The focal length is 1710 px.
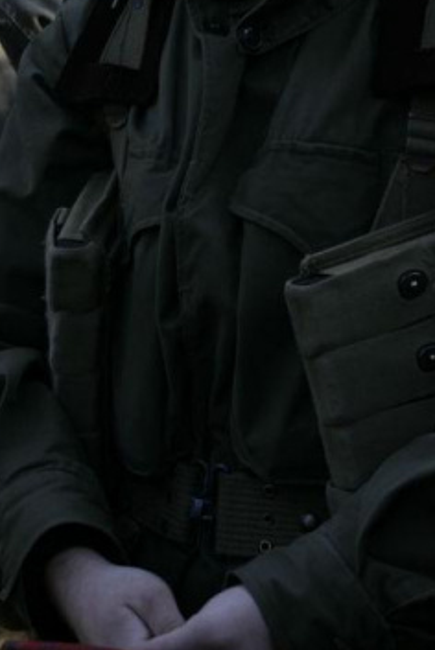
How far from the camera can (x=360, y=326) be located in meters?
1.88

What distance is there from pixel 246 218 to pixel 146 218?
0.16m

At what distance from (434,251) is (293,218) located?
19 cm

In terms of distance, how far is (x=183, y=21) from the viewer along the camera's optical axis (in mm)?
2209

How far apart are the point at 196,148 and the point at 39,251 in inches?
13.9

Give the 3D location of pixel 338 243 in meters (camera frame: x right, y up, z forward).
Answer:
(0.14, 0.09, 1.96)

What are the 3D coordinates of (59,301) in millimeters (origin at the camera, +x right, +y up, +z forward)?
(-201, 31, 2188)

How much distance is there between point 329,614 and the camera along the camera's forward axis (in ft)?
6.00

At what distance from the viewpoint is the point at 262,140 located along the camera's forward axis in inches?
81.3

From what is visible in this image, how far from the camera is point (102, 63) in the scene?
224 cm

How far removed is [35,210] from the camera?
233 cm

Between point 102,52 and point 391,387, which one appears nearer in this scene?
point 391,387

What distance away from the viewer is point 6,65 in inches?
113

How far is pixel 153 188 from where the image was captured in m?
2.13

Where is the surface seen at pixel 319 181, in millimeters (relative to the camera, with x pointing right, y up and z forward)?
(119, 167, 1980)

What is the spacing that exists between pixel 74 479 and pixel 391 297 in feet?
1.61

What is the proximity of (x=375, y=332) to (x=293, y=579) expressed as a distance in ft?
0.93

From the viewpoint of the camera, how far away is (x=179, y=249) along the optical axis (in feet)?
6.78

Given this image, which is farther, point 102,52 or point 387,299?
point 102,52

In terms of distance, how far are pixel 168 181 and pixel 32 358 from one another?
0.32 meters
